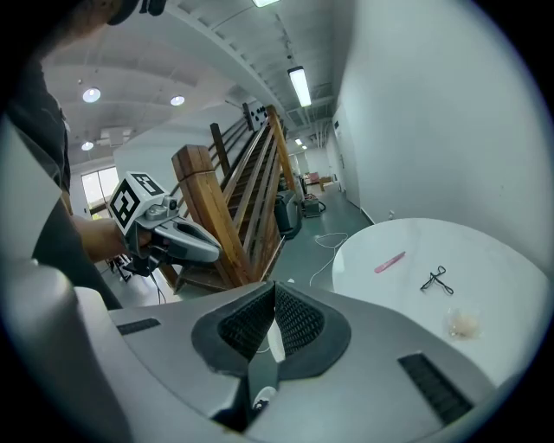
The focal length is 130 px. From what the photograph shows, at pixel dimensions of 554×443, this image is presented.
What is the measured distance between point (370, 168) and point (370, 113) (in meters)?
0.69

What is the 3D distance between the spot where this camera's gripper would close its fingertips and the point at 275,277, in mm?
1411

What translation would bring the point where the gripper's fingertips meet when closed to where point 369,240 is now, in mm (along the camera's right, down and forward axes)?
(308, 19, 267)

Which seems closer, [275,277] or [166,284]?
[275,277]

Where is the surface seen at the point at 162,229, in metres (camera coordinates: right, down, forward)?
(-0.172, 0.016, 0.160)

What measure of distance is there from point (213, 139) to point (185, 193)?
2.73 meters

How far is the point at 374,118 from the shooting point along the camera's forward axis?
922mm

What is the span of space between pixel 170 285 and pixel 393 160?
2976 millimetres

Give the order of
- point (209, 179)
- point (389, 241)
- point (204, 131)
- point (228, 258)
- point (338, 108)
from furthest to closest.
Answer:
point (204, 131)
point (338, 108)
point (228, 258)
point (209, 179)
point (389, 241)

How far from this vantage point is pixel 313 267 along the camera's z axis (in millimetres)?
1358

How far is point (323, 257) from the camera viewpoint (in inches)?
57.53

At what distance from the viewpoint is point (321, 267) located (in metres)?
1.32

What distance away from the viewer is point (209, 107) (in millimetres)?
2444

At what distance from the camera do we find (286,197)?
77.01 inches

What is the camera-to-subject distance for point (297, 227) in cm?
219.7

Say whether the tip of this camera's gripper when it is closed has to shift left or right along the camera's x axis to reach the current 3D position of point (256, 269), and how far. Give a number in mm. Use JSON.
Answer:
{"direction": "left", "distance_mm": 190}

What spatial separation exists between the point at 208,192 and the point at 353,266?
0.69 m

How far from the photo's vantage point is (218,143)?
102.83 inches

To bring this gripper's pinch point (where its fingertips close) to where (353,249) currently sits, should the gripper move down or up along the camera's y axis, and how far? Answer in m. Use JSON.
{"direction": "down", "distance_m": 0.042}

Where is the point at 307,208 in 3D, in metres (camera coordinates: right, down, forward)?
(0.632, -0.203, 2.634)

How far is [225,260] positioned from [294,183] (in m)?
2.16

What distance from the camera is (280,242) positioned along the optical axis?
1.86 metres

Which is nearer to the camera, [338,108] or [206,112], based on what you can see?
[338,108]

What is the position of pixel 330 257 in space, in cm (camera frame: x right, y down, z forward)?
(61.9, 44.8, 142.7)

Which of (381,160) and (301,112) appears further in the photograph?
(301,112)

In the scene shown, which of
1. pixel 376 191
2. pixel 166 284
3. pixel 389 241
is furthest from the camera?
pixel 166 284

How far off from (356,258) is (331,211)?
2616 millimetres
